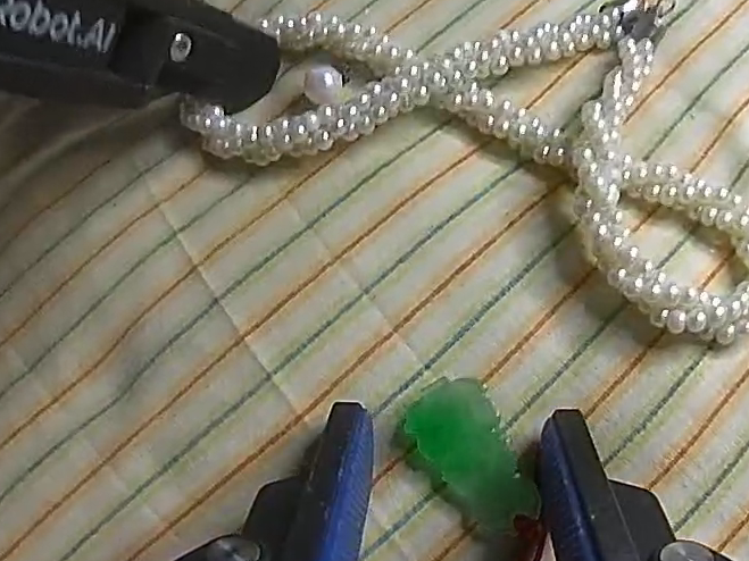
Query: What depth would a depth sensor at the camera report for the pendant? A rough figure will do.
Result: approx. 5 inches
